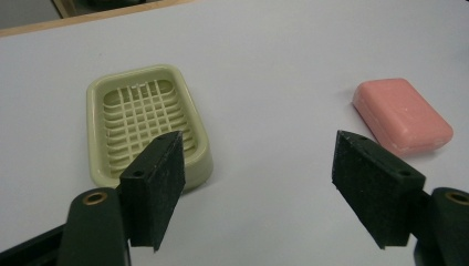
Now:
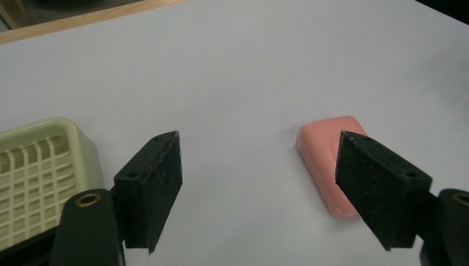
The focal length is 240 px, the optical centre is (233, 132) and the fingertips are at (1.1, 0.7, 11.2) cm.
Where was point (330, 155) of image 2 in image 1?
[387, 105]
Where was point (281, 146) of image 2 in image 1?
[338, 104]
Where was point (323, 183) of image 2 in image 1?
[380, 126]
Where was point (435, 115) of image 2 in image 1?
out of view
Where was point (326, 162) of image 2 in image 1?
[384, 110]
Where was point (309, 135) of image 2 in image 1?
[366, 90]
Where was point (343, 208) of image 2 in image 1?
[400, 142]
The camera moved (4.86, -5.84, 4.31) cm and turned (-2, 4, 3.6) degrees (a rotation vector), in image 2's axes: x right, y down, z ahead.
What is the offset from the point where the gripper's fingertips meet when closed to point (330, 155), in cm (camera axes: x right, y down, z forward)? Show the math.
Same point in image 1: (387, 105)
Lens distortion: small
With the camera's turn undone = (387, 105) rotated by (2, -4, -3.6) degrees = (363, 89)
Shift in y = 89 − 155 = -66 px
Pixels from centre = 89 − 132 = -43 px
Depth = (focal length × move down − pixels from centre × move ahead) / shift = (240 × (-5.84) − (-43) × 4.31) / (-66) = (-1401.6 − (-185.33)) / (-66) = -1216.27 / (-66) = 18.4 cm
Right of the camera = (x − centre x) × depth / focal length = (330 − 233) × 18.4 / 240 = 7.4 cm
Down from the camera = (y − centre y) × depth / focal length = (155 − 132) × 18.4 / 240 = 1.8 cm
From the fingertips = (right, down, depth) − fingertips = (7.4, 1.8, 18.4) − (1.1, 0.7, 11.2) = (6.3, 1.1, 7.2) cm
Is that point where the fingertips would close? no
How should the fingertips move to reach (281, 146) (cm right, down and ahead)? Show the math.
Same point in image 1: (338, 104)
Lens distortion: small
With the camera's turn undone = (338, 104) rotated by (2, -4, -3.6) degrees = (317, 90)
Shift in y = 90 − 146 = -56 px
Pixels from centre = 90 − 132 = -42 px
Depth = (focal length × move down − pixels from centre × move ahead) / shift = (240 × (-5.84) − (-42) × 4.31) / (-56) = (-1401.6 − (-181.02)) / (-56) = -1220.58 / (-56) = 21.8 cm
Right of the camera = (x − centre x) × depth / focal length = (281 − 233) × 21.8 / 240 = 4.4 cm
Down from the camera = (y − centre y) × depth / focal length = (146 − 132) × 21.8 / 240 = 1.3 cm
From the fingertips = (right, down, depth) − fingertips = (4.4, 1.3, 21.8) − (1.1, 0.7, 11.2) = (3.3, 0.6, 10.6) cm
Is that point where the fingertips would close? no
